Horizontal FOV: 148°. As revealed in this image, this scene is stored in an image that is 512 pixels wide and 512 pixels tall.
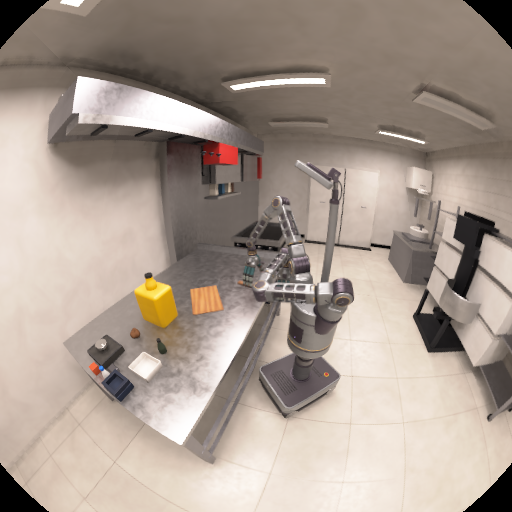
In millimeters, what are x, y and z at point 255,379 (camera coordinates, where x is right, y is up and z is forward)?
(-5, -1302, 1815)

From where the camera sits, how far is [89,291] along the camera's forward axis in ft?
5.004

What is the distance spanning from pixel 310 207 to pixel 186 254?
4028 millimetres

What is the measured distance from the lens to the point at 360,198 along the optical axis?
4978 mm

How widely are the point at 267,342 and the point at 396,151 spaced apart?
6085mm

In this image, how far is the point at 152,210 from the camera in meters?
2.311

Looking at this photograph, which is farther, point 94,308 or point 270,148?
point 270,148

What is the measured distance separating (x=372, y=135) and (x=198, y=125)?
4.618 meters

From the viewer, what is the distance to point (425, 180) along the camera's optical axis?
3751 mm

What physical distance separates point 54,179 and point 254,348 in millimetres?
2405

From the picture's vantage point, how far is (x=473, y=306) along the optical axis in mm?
1347

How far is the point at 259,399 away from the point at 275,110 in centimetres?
453.7

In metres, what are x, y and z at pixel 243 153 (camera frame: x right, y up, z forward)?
(-0.246, 2.017, 3.546)

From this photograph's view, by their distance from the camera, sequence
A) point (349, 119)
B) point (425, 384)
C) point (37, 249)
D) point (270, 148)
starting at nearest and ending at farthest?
point (37, 249), point (425, 384), point (349, 119), point (270, 148)

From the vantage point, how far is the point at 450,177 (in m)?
2.848

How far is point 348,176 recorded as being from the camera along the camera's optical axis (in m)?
4.867

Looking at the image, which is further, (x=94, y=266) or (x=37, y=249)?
(x=94, y=266)

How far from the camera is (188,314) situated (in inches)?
59.28

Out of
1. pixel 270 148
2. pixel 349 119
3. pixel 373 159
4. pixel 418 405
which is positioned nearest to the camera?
pixel 418 405

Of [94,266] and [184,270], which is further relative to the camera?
[184,270]

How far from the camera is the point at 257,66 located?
1530mm

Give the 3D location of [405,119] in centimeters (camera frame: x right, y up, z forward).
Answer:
(269.6, 246.2, 224.3)

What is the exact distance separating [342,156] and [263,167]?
8.067 ft
